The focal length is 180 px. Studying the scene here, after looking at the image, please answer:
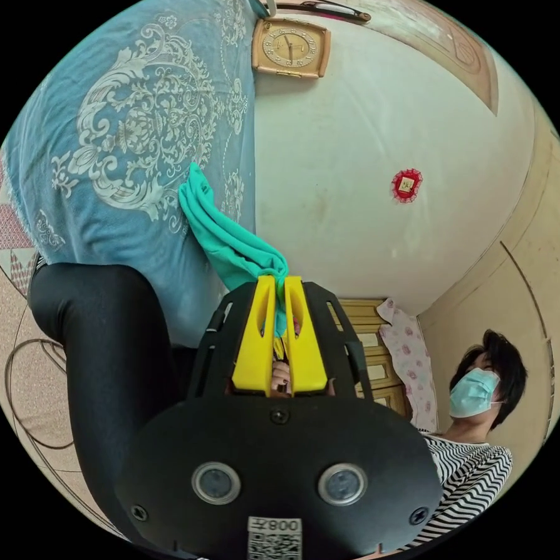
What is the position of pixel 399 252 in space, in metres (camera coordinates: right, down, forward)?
(1.747, -0.413, 2.205)

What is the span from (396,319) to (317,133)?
317.0 cm

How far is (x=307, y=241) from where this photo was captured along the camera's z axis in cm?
216.7

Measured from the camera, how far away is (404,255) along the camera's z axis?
88.55 inches

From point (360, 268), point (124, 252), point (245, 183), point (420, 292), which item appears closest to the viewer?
point (124, 252)

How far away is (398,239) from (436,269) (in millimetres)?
1337

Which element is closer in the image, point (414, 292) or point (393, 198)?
point (393, 198)

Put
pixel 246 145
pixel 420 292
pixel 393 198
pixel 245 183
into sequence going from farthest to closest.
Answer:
pixel 420 292, pixel 393 198, pixel 245 183, pixel 246 145

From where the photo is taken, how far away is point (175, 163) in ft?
1.21

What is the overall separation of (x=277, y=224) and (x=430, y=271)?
2807mm

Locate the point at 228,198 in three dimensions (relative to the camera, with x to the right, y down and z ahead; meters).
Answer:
(-0.287, -0.455, 0.899)

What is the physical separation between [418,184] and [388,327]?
2343 millimetres

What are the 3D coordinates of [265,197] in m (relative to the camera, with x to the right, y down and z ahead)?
(-0.146, -0.850, 1.707)

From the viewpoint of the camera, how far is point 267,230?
6.713 ft

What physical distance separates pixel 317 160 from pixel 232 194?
94.9cm

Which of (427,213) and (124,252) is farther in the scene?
(427,213)

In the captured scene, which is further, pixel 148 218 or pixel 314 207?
pixel 314 207

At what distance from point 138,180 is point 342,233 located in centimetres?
211.0

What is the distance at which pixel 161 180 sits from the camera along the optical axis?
334 millimetres

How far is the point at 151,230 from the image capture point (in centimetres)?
32.5

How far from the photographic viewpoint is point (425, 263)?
233.9 centimetres

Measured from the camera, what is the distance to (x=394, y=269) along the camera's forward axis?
249.1 centimetres

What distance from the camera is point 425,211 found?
1639mm
